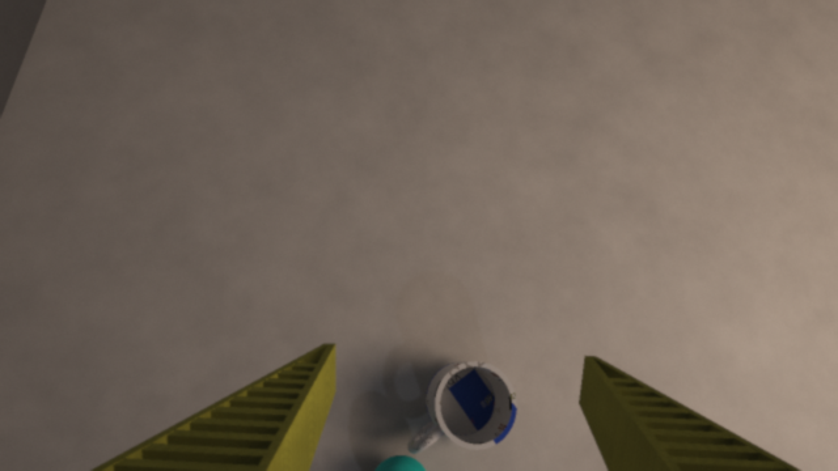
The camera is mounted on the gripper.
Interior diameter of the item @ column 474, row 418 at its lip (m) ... 0.066
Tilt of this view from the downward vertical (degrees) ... 17
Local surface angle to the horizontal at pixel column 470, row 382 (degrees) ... 0
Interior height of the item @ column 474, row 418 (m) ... 0.058
